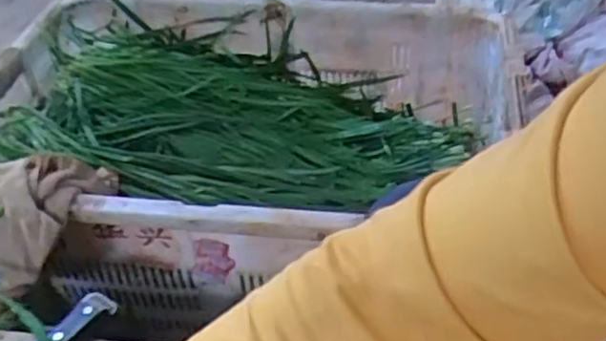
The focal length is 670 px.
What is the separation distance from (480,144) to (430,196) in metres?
0.700

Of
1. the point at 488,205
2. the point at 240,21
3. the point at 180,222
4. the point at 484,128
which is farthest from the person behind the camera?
the point at 240,21

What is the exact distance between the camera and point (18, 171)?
68.2 cm

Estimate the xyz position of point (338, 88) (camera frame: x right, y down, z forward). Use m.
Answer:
(0.058, -0.131, 1.112)

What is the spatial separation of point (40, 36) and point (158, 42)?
6.76 inches

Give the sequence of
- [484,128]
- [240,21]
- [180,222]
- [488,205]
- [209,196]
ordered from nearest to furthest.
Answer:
[488,205] < [180,222] < [209,196] < [484,128] < [240,21]

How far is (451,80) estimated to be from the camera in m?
1.080

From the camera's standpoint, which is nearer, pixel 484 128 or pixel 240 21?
pixel 484 128

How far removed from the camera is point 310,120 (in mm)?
1002

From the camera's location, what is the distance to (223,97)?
97.8 cm

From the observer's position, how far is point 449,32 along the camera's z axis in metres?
1.030

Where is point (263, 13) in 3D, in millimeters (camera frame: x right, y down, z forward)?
(-58, -232, 1043)

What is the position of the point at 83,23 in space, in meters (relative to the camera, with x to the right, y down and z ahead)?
(-0.329, -0.218, 1.051)

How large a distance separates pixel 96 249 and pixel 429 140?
1.559ft

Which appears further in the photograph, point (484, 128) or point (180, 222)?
point (484, 128)

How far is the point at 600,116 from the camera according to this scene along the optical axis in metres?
0.231

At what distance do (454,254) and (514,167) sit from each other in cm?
4.0

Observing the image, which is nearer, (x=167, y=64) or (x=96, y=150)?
(x=96, y=150)

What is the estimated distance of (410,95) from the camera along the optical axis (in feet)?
3.737

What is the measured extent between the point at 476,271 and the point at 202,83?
780mm

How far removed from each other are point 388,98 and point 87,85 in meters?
0.481

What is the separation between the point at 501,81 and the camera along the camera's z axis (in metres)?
0.915

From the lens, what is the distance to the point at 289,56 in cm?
109.3
